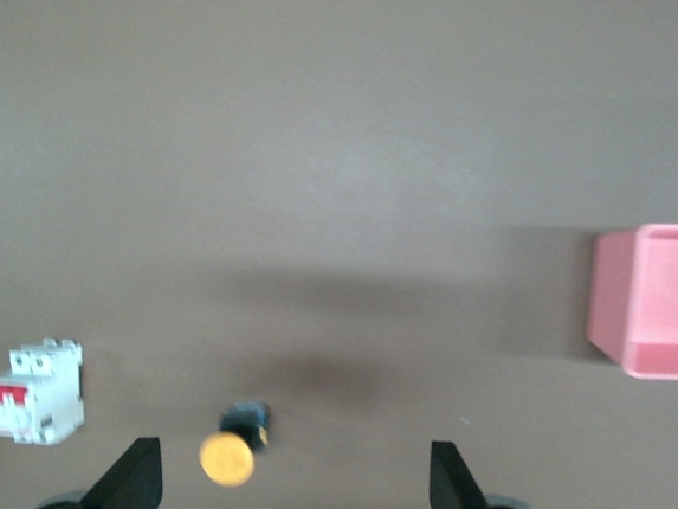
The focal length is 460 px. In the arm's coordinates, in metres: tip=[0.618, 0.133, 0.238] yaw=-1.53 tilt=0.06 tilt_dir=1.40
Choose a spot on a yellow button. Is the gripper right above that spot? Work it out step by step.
Yellow button: pixel (226, 458)
Going straight down, the gripper lands at: (332, 326)
Offset right in the picture: about -0.076 m
Offset up in the picture: about -0.084 m
Picture right, in the arm's axes = (cos(yaw), sin(yaw)) = (cos(-1.53), sin(-1.53)) = (0.041, -0.999)
Picture up, in the arm's axes = (-sin(yaw), cos(yaw)) = (0.999, 0.041)
Move = offset right * picture right + offset up * picture up = -0.076 * (0.041, -0.999) + (-0.084) * (0.999, 0.041) = (-0.087, 0.072) m
Goal = tip + move = (0.618, 0.133) + (-0.087, 0.072) = (0.531, 0.205) m
Distance to move = sqrt((-0.087)^2 + 0.072^2) = 0.113 m
Lined up (within 0.02 m)? 0.113 >= 0.02, so no
